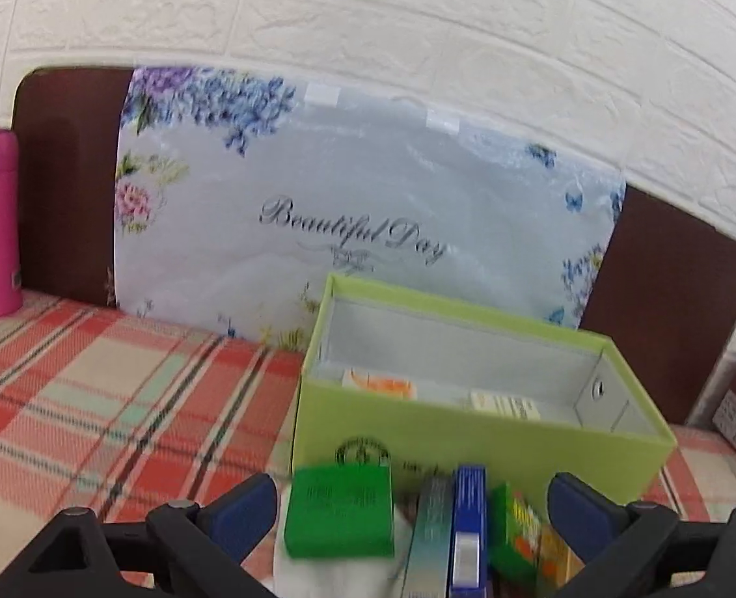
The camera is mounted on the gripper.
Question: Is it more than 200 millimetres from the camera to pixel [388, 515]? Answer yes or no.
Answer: yes

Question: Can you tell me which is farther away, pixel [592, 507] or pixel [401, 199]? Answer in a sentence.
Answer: Of pixel [592, 507] and pixel [401, 199], the camera is farther from pixel [401, 199].

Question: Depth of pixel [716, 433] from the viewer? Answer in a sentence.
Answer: From the viewpoint of this photo, pixel [716, 433] is 487 millimetres away.

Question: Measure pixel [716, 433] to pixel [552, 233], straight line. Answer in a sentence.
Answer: The estimated distance from pixel [552, 233] to pixel [716, 433] is 362 millimetres.

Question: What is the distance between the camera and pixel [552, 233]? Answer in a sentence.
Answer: Along the camera's viewing axis, pixel [552, 233] is 429 millimetres out.

